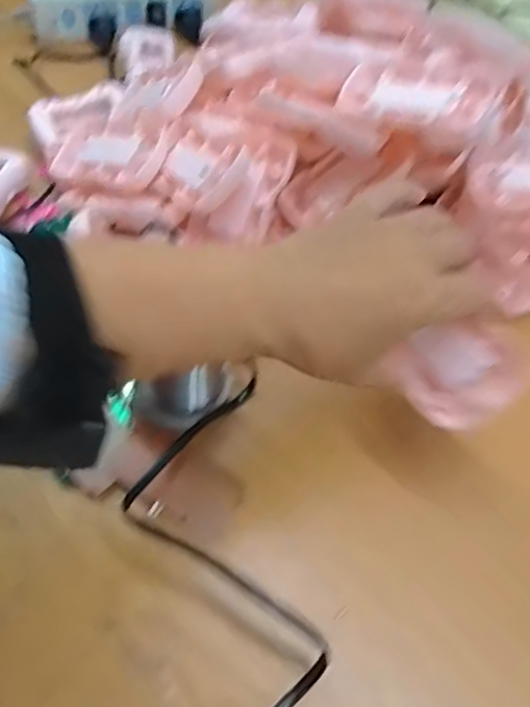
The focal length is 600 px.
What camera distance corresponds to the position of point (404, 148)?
0.407 meters

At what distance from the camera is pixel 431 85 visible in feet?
1.248

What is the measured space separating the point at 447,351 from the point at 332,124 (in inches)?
6.77

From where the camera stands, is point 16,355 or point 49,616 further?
point 49,616

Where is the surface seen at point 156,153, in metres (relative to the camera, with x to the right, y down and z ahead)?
(-0.073, -0.136, 0.395)

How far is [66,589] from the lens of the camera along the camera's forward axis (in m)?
0.288

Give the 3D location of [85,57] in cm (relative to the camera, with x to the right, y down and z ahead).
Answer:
(-17.9, -29.7, 57.2)

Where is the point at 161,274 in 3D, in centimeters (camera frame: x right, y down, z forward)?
(-3.8, -2.9, 21.6)

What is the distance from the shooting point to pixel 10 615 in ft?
0.920

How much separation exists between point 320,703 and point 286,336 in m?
0.170

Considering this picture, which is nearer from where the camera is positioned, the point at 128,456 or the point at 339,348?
the point at 339,348

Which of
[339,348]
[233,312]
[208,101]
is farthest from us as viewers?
[208,101]

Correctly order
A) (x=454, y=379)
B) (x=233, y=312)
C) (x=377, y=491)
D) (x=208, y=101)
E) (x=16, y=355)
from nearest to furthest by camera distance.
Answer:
(x=16, y=355) < (x=233, y=312) < (x=454, y=379) < (x=377, y=491) < (x=208, y=101)

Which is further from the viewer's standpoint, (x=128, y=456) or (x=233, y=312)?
(x=128, y=456)

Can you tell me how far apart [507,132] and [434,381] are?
0.216m

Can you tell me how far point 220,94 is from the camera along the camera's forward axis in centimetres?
43.2

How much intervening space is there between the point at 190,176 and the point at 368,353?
0.192m

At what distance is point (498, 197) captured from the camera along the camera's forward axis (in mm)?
401

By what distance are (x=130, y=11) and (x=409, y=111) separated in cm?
37.2

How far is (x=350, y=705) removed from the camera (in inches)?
11.18

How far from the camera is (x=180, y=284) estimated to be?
0.717 feet

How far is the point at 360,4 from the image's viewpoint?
0.473 metres
